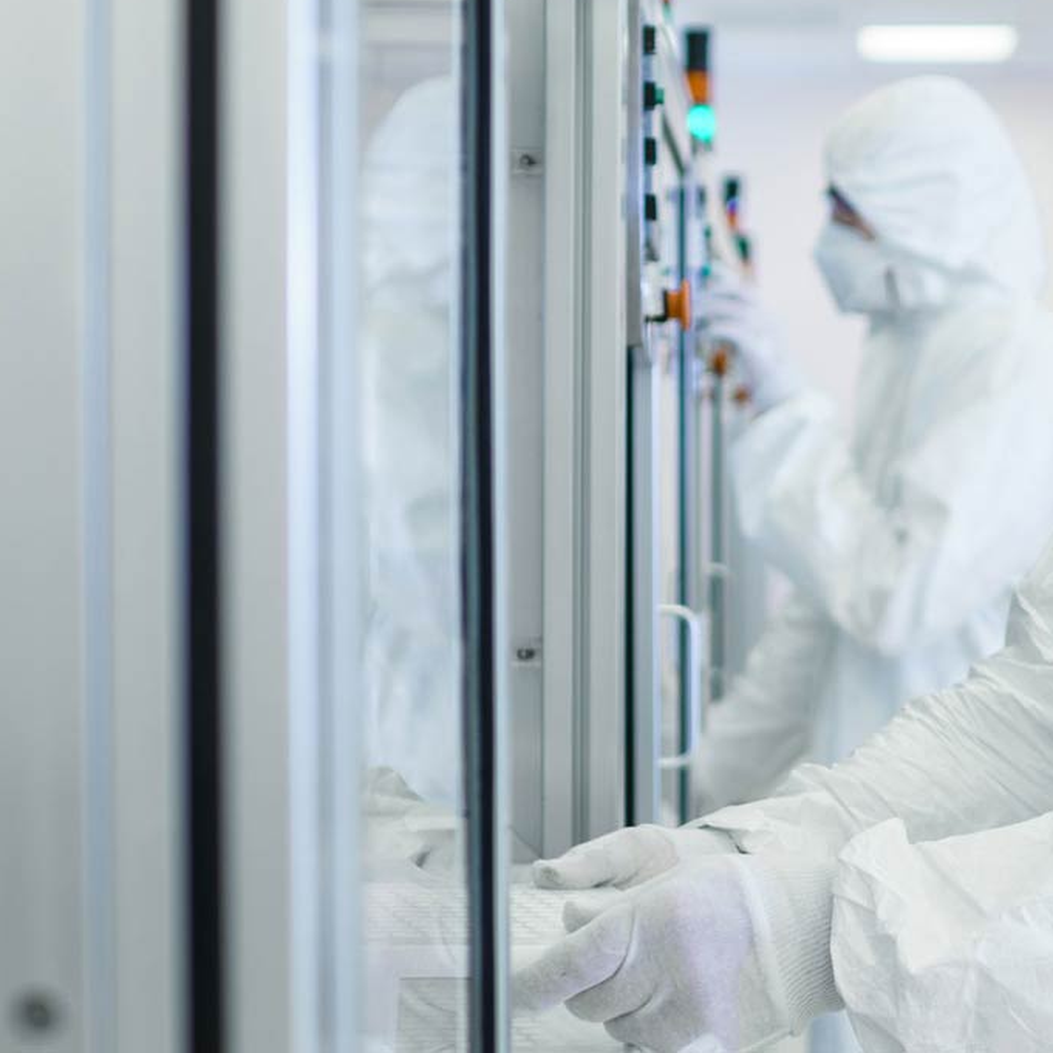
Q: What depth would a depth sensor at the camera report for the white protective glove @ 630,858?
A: The white protective glove @ 630,858 sits about 1.22m away.
